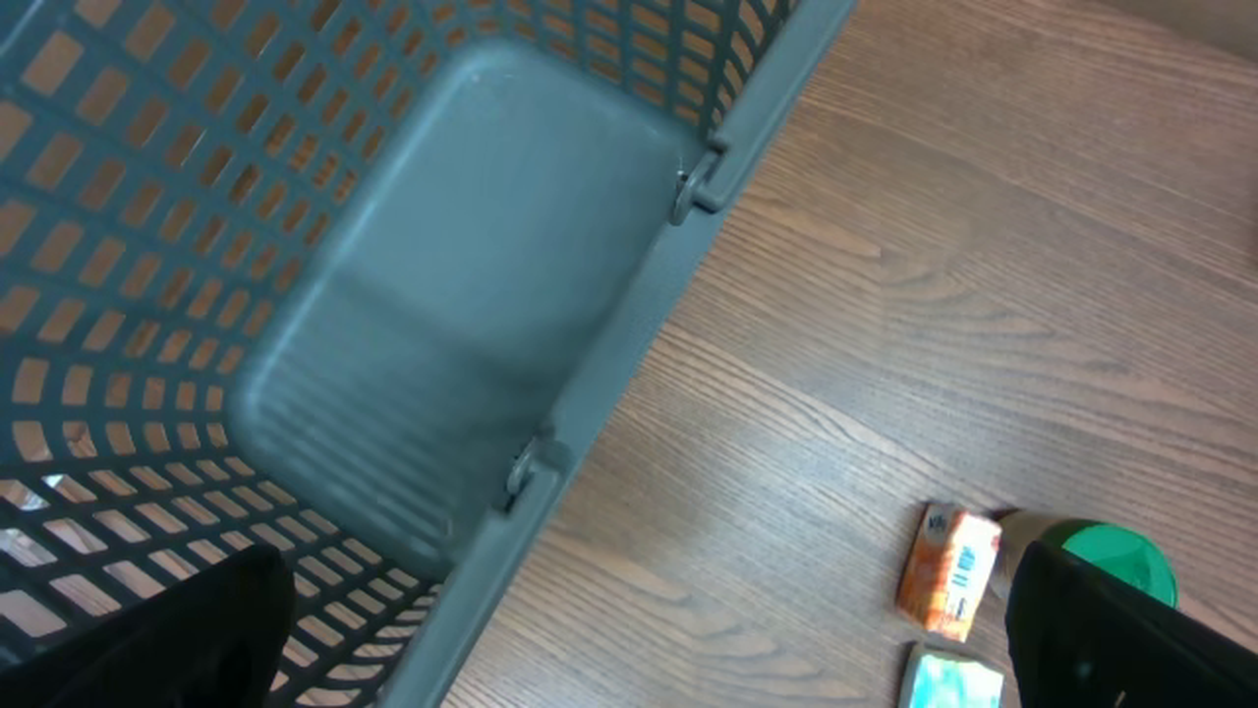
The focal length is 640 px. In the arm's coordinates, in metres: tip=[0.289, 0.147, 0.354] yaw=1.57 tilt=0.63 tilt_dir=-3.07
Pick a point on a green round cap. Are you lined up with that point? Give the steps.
Green round cap: pixel (1111, 547)
Going straight down, the gripper lands at: (653, 491)
Error right in the picture ~ 0.254 m
Error up in the picture ~ -0.024 m
Picture right, in the arm's axes = (cos(yaw), sin(yaw)) = (cos(1.57), sin(1.57)) = (0.001, 1.000)
Picture up, in the arm's axes = (-sin(yaw), cos(yaw)) = (-1.000, 0.001)
Move = error right * picture right + error up * picture up = 0.254 * (0.001, 1.000) + (-0.024) * (-1.000, 0.001) = (0.024, 0.254) m
Goal = tip + move = (0.289, 0.147) + (0.024, 0.254) = (0.313, 0.401) m
Length of the move = sqrt(0.024**2 + 0.254**2) = 0.255 m
Lined up (within 0.02 m)? 0.255 >= 0.02, so no
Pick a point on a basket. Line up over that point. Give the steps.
Basket: pixel (364, 207)
Going straight down, the gripper lands at: (653, 491)
Error right in the picture ~ -0.211 m
Error up in the picture ~ 0.201 m
Picture right, in the arm's axes = (cos(yaw), sin(yaw)) = (cos(1.57), sin(1.57)) = (0.001, 1.000)
Picture up, in the arm's axes = (-sin(yaw), cos(yaw)) = (-1.000, 0.001)
Move = error right * picture right + error up * picture up = -0.211 * (0.001, 1.000) + 0.201 * (-1.000, 0.001) = (-0.201, -0.211) m
Goal = tip + move = (0.289, 0.147) + (-0.201, -0.211) = (0.088, -0.064) m
Length of the move = sqrt((-0.201)**2 + (-0.211)**2) = 0.291 m
Lined up before moving (within 0.02 m)? 0.291 >= 0.02, so no
